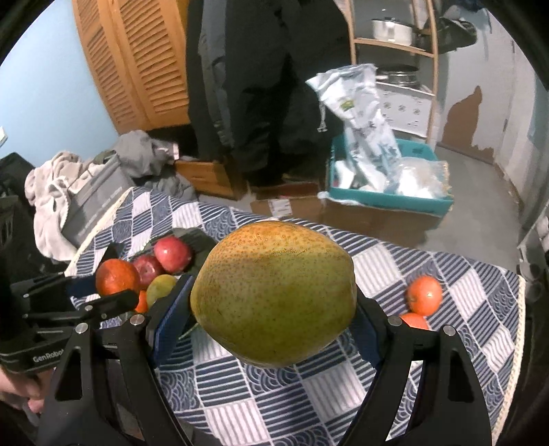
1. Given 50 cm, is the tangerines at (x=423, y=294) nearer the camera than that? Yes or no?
yes
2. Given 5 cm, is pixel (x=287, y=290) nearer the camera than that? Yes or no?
no
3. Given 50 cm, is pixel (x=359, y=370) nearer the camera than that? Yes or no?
yes
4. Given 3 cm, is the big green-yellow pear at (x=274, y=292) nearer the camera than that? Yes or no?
no
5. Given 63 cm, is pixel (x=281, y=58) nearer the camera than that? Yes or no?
yes
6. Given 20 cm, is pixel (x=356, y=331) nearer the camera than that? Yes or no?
yes
